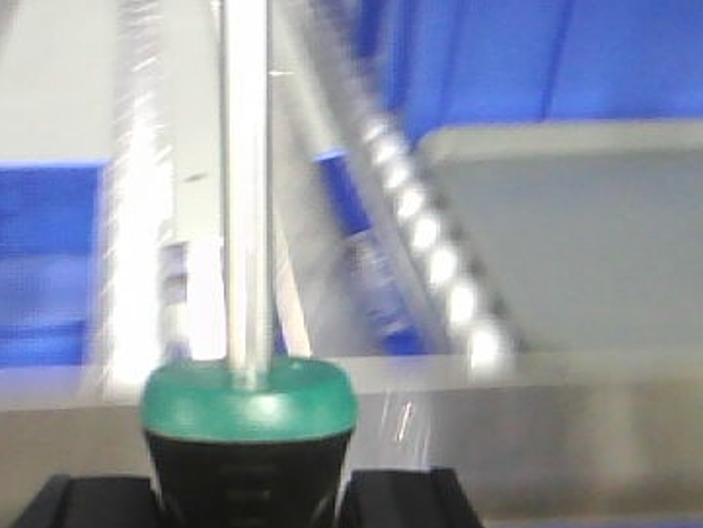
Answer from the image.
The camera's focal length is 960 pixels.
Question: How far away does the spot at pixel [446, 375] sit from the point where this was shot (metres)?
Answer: It's roughly 0.388 m from the lens.

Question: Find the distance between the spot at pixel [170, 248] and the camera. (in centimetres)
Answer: It's about 51.1 cm away.

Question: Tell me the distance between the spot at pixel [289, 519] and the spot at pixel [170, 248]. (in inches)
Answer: Approximately 16.7 in.

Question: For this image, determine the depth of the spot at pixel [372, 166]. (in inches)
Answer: The spot at pixel [372, 166] sits about 24.5 in away.

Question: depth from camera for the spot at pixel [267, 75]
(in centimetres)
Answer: Somewhere near 11.0 cm.

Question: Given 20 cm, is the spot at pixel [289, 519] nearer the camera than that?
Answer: Yes.

